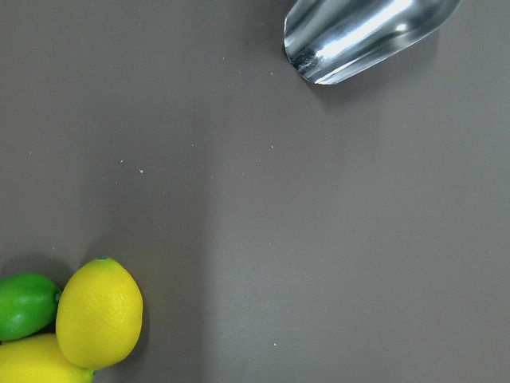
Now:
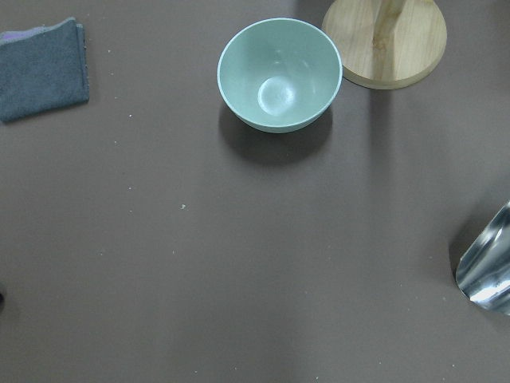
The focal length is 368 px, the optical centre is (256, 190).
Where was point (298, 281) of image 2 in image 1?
[102, 53]
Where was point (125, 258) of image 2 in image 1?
out of view
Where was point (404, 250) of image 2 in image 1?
[230, 14]
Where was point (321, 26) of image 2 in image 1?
out of view
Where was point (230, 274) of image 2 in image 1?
[19, 45]
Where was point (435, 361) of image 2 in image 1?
[253, 141]
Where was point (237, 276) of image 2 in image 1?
[27, 48]
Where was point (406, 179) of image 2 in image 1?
out of view
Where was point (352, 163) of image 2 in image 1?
out of view
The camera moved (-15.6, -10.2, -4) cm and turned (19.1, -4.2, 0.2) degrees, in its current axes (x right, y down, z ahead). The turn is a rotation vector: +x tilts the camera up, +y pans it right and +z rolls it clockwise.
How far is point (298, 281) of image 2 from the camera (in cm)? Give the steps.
In image 1: (102, 53)
Lens distortion: small
Corrected for the turn = (102, 53) rotated by (-19.1, 4.2, -0.2) degrees = (141, 184)
Parallax in x = 141 - 298 = -157 px
Pixels from centre = 141 - 256 = -115 px
Depth = (focal length * move right - pixels from centre * move ahead) / parallax = (368 * (-15.6) - (-115) * (-4)) / (-157) = (-5740.8 - 460) / (-157) = -6200.8 / (-157) = 39.5 cm
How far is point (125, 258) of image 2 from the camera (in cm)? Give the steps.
In image 1: out of view, so can't triangulate
Depth by eye ~ 41.6 cm
